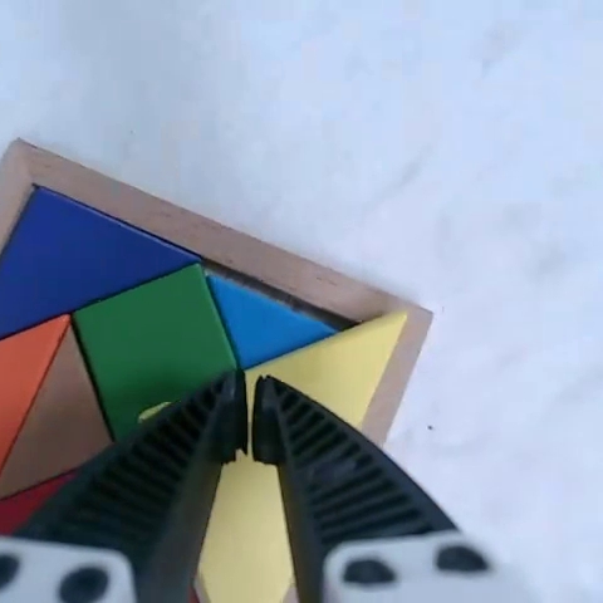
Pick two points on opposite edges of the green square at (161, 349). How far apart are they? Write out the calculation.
Physical size ≈ 3.8 cm
Edges: (92, 376), (224, 325)
Apparent size = √((224 − 92)² + (376 − 325)²) = 142 px
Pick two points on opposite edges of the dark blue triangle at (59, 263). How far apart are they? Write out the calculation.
Physical size ≈ 3.5 cm
Edges: (32, 193), (77, 308)
Apparent size = √((77 − 32)² + (308 − 193)²) = 123 px
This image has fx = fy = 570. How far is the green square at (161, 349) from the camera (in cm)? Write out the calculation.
Depth = focal length × physical size ÷ apparent size = 570 × 3.8 ÷ 142 = 15.3 cm
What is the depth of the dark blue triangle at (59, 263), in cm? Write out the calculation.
Depth = focal length × physical size ÷ apparent size = 570 × 3.5 ÷ 123 = 16.2 cm
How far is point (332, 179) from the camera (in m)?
0.17
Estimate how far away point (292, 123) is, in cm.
17.4
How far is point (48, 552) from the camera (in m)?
0.08
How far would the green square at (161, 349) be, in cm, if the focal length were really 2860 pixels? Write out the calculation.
Depth = focal length × physical size ÷ apparent size = 2860 × 3.8 ÷ 142 = 76.5 cm
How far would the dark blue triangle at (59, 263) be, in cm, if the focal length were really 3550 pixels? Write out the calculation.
Depth = focal length × physical size ÷ apparent size = 3550 × 3.5 ÷ 123 = 101.0 cm
